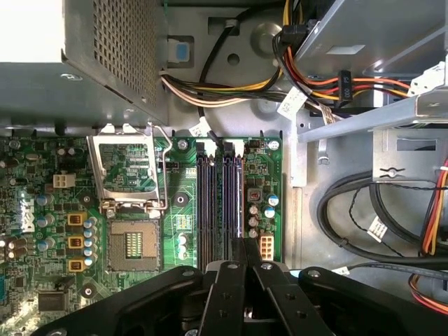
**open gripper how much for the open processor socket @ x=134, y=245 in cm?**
About 4.0 centimetres

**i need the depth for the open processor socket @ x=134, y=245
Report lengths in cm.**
About 22.1 centimetres

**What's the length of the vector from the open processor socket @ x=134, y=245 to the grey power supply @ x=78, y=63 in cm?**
About 16.9 centimetres

